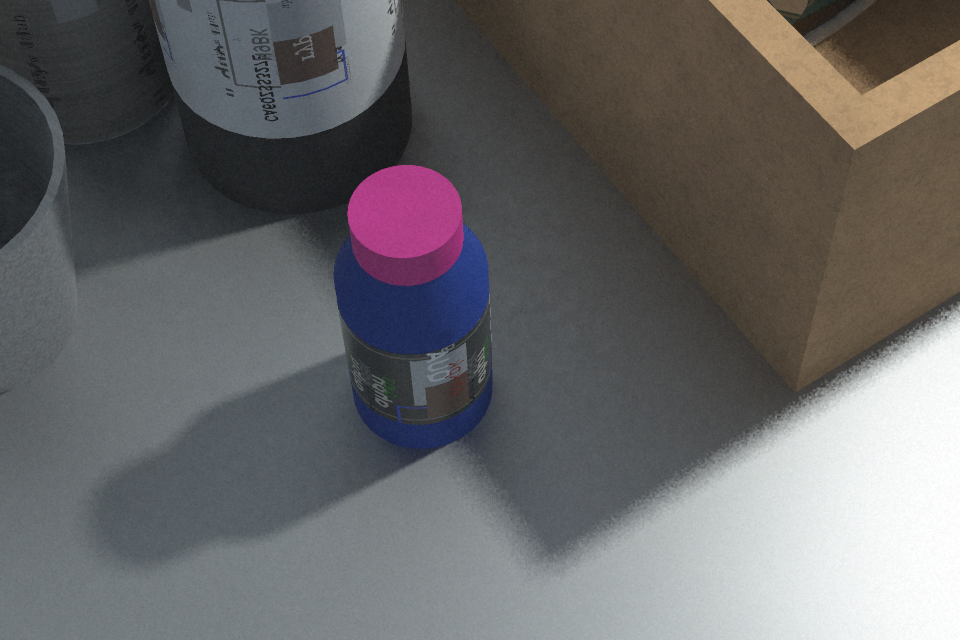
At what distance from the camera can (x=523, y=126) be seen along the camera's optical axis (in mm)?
604

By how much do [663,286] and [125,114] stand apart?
185 millimetres

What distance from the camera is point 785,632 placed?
50.6 centimetres

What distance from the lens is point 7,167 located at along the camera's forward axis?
0.553 meters

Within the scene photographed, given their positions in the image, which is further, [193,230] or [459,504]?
[193,230]

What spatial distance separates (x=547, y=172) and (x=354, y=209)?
133 mm

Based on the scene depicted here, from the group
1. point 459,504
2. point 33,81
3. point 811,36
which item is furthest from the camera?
point 811,36

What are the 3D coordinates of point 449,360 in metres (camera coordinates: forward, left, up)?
(0.501, 0.008, -0.011)

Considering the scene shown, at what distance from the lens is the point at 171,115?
61.0 centimetres

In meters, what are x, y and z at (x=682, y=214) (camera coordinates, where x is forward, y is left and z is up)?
(0.554, -0.062, 0.032)

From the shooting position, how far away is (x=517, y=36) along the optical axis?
0.600 meters

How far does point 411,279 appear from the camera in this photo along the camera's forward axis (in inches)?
18.64

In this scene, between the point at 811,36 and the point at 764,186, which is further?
the point at 811,36

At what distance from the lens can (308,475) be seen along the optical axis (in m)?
0.536

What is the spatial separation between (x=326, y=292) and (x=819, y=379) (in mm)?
155

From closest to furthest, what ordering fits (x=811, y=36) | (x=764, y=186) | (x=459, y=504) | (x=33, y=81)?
1. (x=764, y=186)
2. (x=459, y=504)
3. (x=33, y=81)
4. (x=811, y=36)

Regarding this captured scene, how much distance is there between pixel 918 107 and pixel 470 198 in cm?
17.8

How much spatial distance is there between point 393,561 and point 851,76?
23.0 cm

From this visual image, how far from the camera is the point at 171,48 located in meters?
0.539

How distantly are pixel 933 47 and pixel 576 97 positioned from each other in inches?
5.07

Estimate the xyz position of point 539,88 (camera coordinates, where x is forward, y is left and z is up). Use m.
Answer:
(0.605, -0.020, 0.078)

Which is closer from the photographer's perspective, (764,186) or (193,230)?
(764,186)

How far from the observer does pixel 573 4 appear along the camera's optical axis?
54.8 cm
